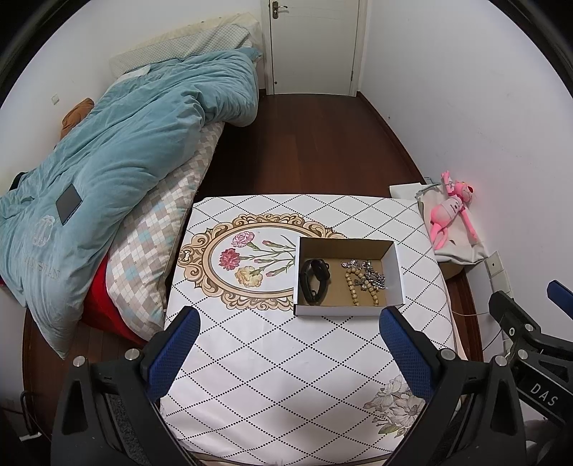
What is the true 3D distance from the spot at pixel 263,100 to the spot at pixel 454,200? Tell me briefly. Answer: About 183.5 cm apart.
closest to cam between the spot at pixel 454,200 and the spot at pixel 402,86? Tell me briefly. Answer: Going with the spot at pixel 454,200.
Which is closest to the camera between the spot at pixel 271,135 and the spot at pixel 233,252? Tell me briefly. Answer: Closer: the spot at pixel 233,252
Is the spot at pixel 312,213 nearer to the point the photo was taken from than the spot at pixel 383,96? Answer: Yes.
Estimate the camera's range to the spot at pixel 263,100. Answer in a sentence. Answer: The spot at pixel 263,100 sits about 177.0 cm away.
